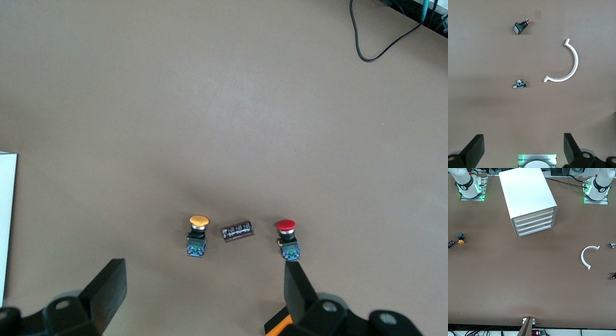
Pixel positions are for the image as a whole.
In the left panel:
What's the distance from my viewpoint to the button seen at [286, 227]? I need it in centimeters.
55.2 centimeters
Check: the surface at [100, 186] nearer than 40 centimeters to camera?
no
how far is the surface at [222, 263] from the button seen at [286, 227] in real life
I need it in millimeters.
161 millimeters
